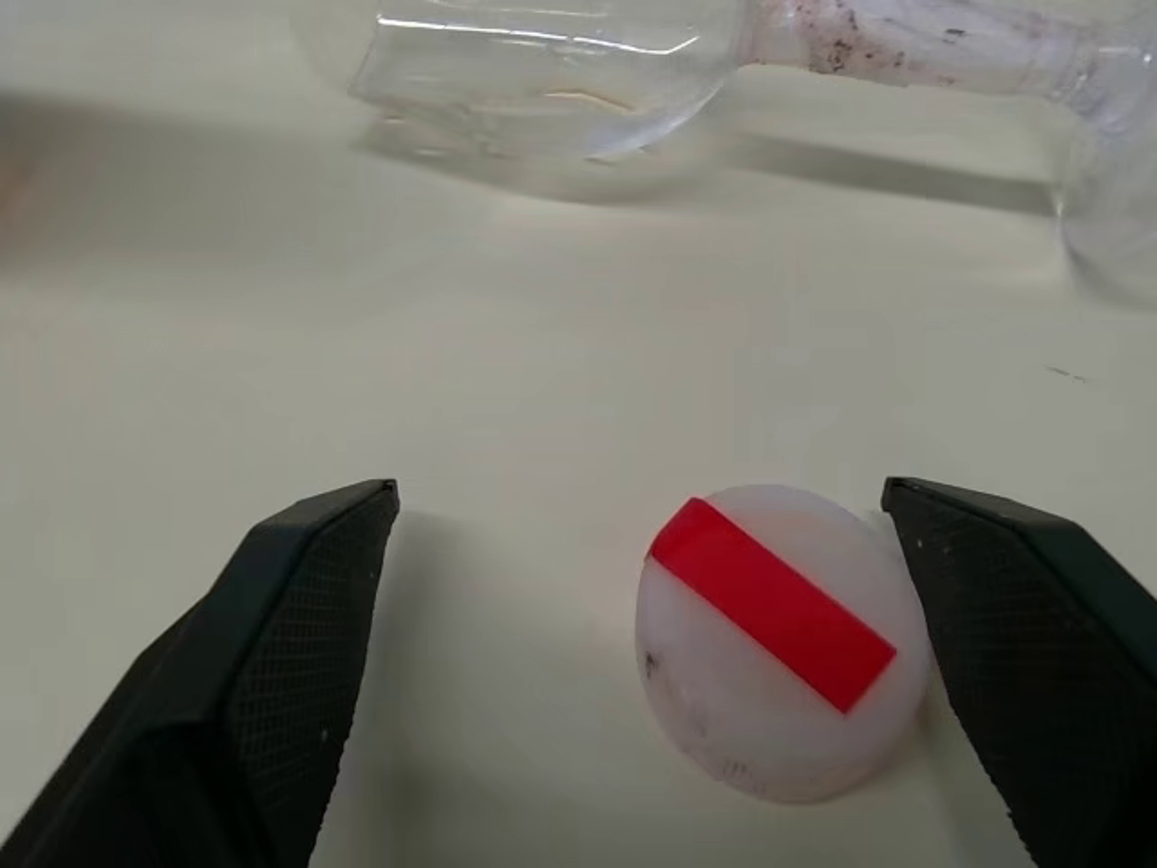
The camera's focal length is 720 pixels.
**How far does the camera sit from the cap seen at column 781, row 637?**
8 cm

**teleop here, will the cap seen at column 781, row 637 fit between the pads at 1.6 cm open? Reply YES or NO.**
NO

